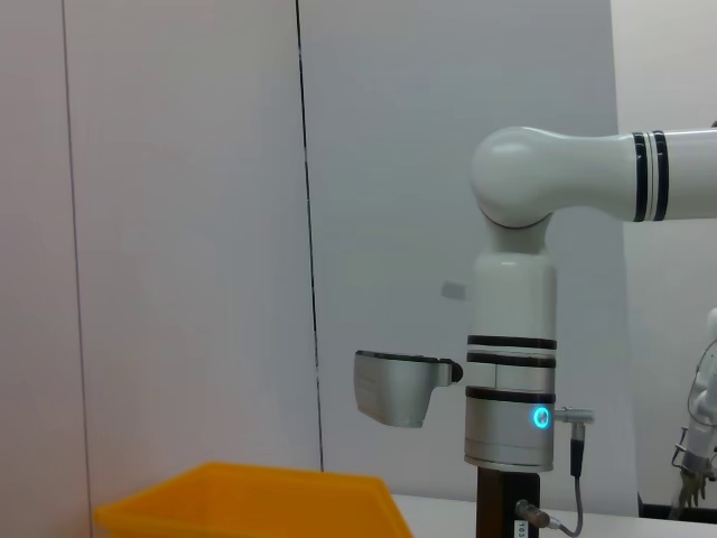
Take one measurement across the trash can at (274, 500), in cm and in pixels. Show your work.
Physical span ≈ 22.2 cm
Endpoints: (119, 500), (393, 500)
Span in the image = 393 - 119 = 274 px
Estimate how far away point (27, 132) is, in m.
0.534
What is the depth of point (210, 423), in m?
0.735
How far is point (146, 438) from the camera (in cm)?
64.7
